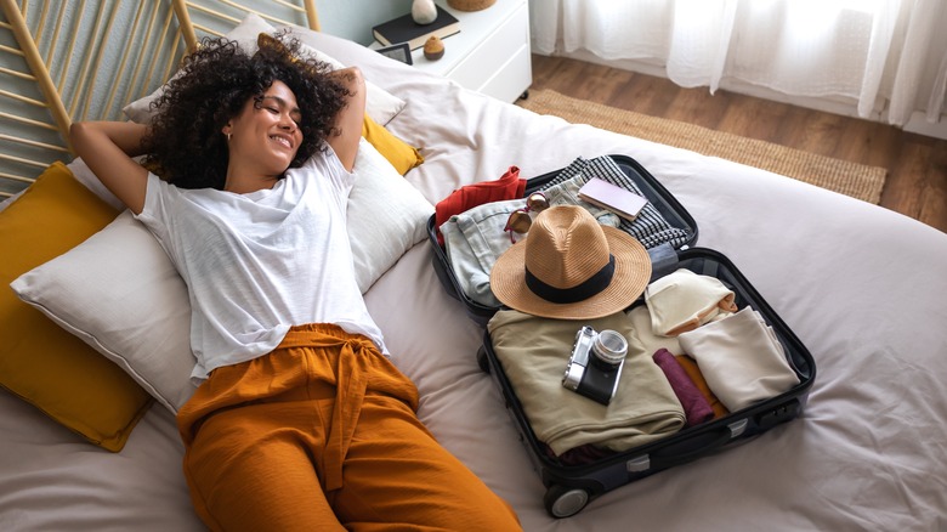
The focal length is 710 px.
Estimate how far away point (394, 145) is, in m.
1.916
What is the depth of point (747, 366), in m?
1.249
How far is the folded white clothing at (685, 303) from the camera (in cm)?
136.3
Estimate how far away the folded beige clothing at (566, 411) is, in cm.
122.5
